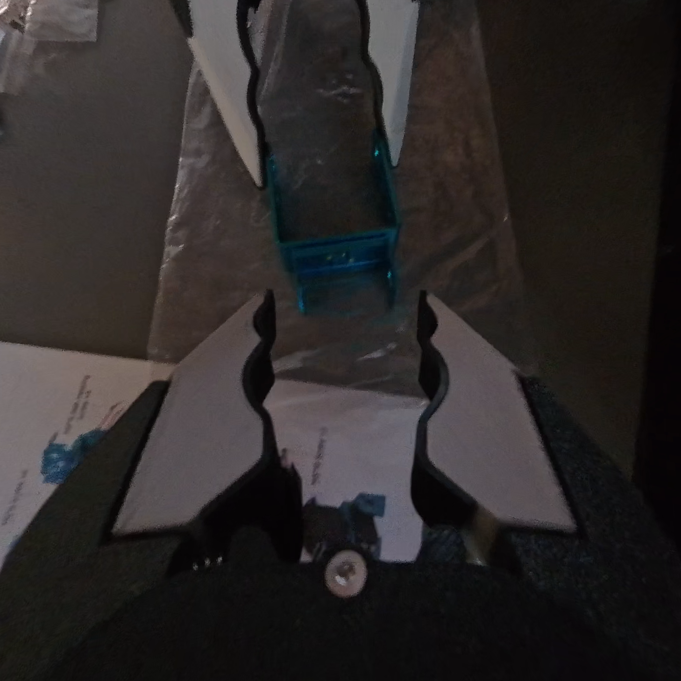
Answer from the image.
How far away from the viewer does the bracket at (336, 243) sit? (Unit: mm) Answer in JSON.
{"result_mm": 163}
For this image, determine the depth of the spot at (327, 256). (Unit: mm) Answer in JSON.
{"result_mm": 172}
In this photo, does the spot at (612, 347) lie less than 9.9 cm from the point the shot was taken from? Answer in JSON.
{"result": false}
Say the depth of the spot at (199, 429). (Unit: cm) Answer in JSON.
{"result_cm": 7.9}
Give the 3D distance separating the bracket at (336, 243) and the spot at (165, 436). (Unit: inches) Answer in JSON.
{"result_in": 4.4}
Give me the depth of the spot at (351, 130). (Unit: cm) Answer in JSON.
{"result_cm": 20.8}
